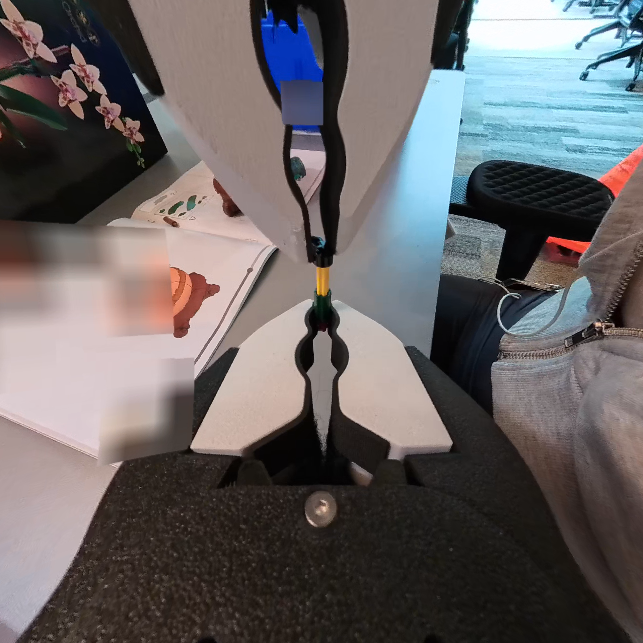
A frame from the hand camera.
Say the depth of pixel (608, 287). Tell me briefly.

Somewhere near 14.6 cm.

please estimate depth for pixel (606, 117)
Tell me briefly.

That's 191.6 cm.

Is pixel (122, 634) or is pixel (336, 94) the farther one from the camera? Tell me briefly.

It would be pixel (336, 94).

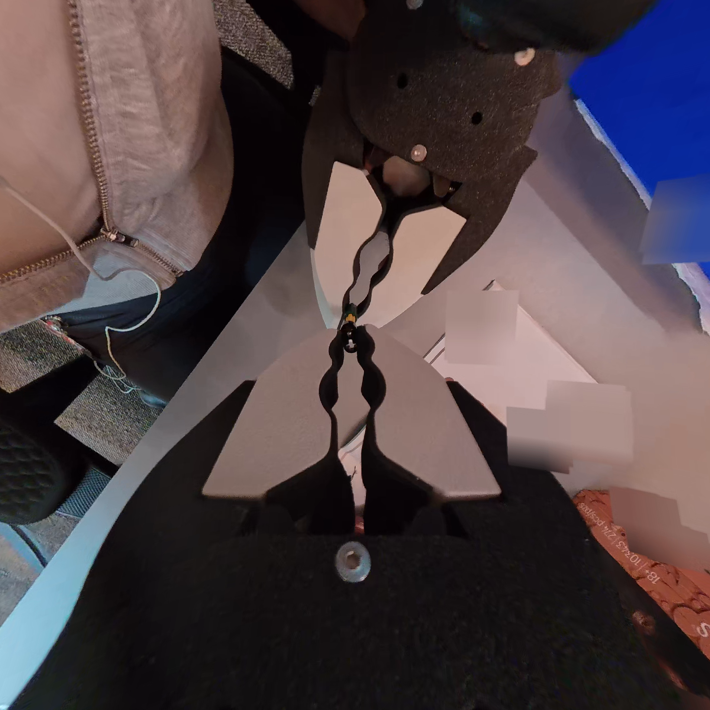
Say the depth of pixel (89, 133). Tell me briefly.

Somewhere near 13.0 cm.

please estimate depth for pixel (225, 484)
Tell me briefly.

That's 6.5 cm.

Is pixel (89, 280) or is pixel (371, 370) the farther one from the camera? Tell me briefly.

It would be pixel (89, 280).

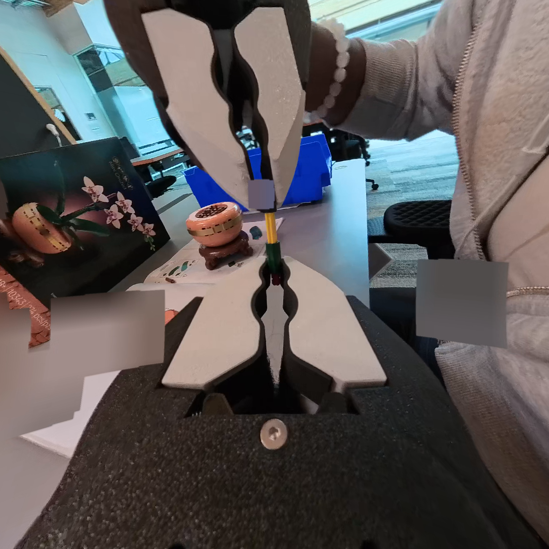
Say the depth of pixel (33, 535). Tell me briefly.

Somewhere near 4.1 cm.

please estimate depth for pixel (239, 75)
Tell me briefly.

That's 11.5 cm.

Is pixel (300, 359) or is pixel (219, 286) the farther one from the camera? Tell me briefly.

It would be pixel (219, 286).

